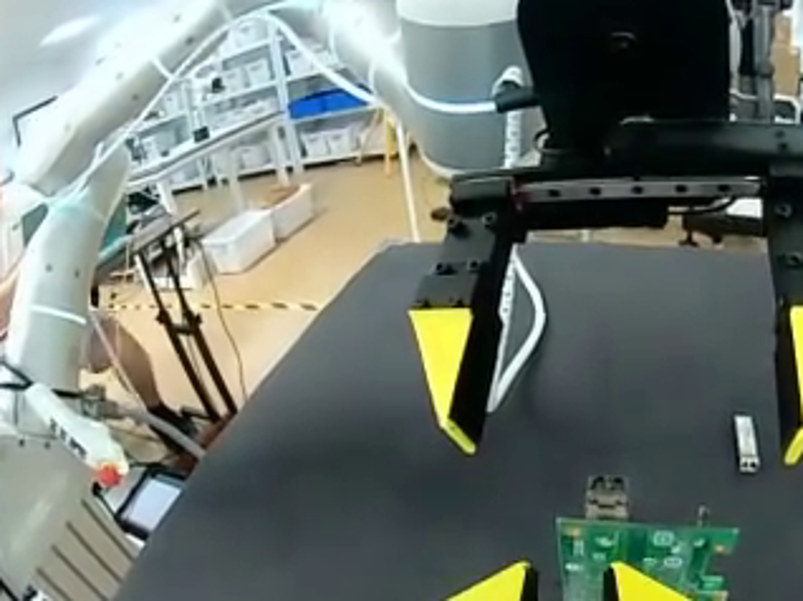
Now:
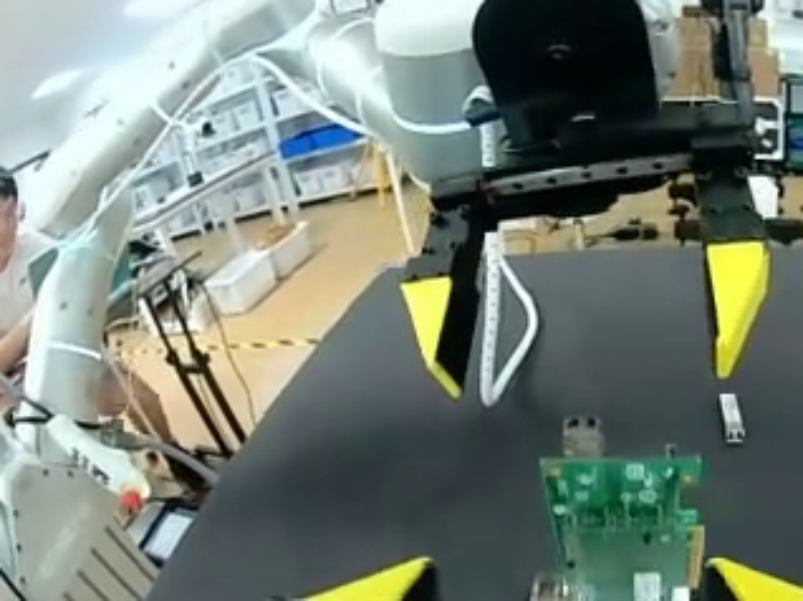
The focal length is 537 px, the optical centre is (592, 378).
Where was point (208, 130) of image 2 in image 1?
[217, 85]
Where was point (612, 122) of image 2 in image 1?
[672, 130]
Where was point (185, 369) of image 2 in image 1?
[176, 329]
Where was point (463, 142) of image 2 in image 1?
[483, 124]
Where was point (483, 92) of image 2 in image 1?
[517, 74]
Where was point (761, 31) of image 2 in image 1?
[785, 29]
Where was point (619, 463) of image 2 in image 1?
[646, 529]
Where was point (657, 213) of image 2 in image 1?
hidden
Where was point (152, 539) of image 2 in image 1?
[132, 505]
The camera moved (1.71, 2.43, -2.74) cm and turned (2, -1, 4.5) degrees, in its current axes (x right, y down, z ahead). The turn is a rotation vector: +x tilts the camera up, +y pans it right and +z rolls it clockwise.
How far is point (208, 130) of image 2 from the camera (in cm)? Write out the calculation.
Same point in image 1: (217, 85)
Lens distortion: too large to triangulate
Depth by eye ≈ 259.5 cm
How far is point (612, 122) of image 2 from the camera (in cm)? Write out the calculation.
Same point in image 1: (672, 130)
Lens distortion: too large to triangulate
Depth by eye ≈ 20.5 cm
